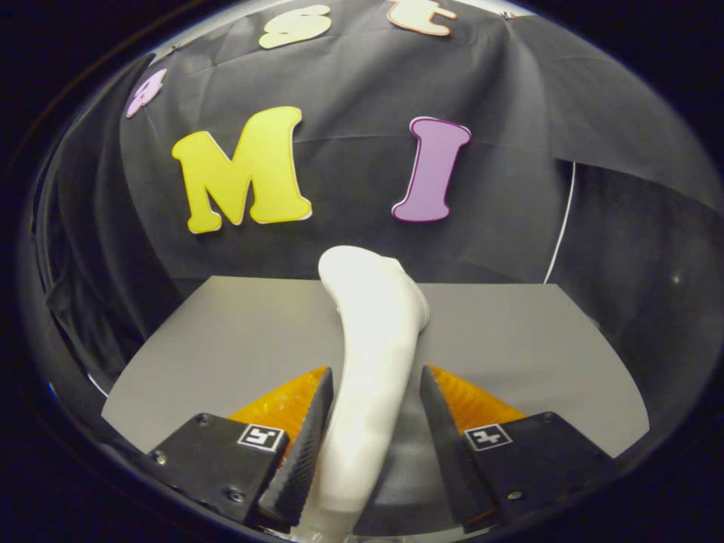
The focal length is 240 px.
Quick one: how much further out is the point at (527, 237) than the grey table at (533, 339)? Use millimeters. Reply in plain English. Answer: I'd say 364 mm.
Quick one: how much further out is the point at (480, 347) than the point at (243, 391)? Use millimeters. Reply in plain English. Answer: I'd say 29 mm.
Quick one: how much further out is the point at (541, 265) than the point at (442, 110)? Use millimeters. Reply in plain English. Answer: I'd say 141 mm.
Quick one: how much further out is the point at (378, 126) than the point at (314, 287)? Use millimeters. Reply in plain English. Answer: I'd say 169 mm.
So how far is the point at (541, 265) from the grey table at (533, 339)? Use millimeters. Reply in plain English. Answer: My estimate is 531 mm.
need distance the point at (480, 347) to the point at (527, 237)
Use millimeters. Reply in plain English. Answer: Somewhere around 527 mm.
